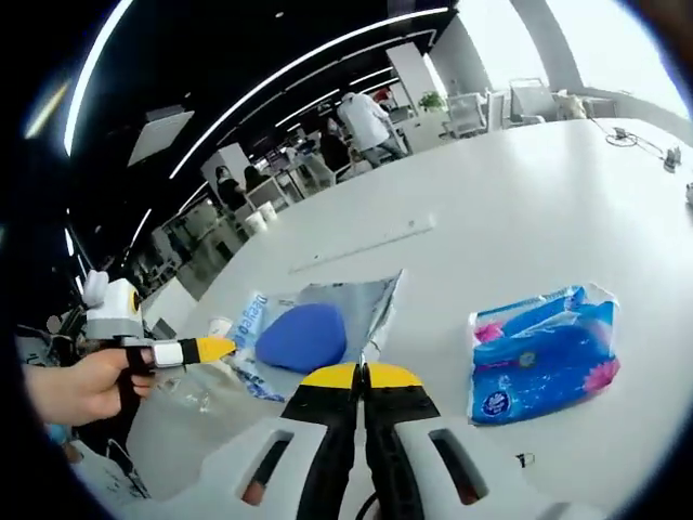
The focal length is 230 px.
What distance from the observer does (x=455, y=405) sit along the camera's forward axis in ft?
0.471

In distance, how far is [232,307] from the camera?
1.546 feet

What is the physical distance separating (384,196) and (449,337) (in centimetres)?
44.5

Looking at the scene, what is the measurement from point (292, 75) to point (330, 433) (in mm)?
5136

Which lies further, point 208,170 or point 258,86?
point 208,170

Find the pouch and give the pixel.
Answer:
[314,325]

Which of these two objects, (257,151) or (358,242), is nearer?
(358,242)

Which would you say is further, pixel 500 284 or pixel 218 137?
pixel 218 137

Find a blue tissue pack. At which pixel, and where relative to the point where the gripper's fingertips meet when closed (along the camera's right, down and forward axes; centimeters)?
[541,351], offset (12.4, 1.0, -0.9)

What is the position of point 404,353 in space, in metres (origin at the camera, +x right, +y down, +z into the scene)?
(0.045, 0.088, 0.207)

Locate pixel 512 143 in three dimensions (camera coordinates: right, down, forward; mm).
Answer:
(485, -375, 524)

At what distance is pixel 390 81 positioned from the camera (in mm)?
4193

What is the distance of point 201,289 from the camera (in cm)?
348.4

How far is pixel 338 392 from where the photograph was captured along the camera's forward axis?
7.6 cm

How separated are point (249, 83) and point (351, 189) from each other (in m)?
3.788

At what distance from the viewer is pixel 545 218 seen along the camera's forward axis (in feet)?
0.799

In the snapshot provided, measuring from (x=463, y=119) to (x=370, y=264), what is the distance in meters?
2.931

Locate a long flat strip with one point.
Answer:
(363, 245)

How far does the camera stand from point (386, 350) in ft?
0.719

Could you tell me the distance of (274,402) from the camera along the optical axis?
0.215 m
